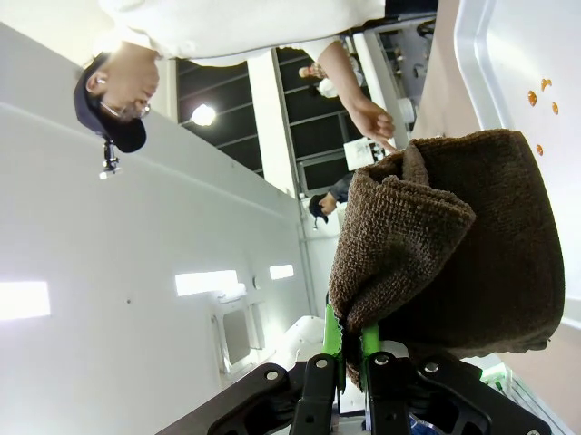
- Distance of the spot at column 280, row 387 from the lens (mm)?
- Approx. 91 mm
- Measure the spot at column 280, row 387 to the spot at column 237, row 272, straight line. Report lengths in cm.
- Approx. 351.1 cm
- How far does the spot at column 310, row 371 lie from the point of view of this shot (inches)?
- Approx. 3.7 in
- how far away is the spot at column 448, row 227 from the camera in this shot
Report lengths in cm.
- Approx. 9.5 cm
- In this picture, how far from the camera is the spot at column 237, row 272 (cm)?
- Approx. 353.6 cm
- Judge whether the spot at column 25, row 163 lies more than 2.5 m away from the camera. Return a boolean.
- False
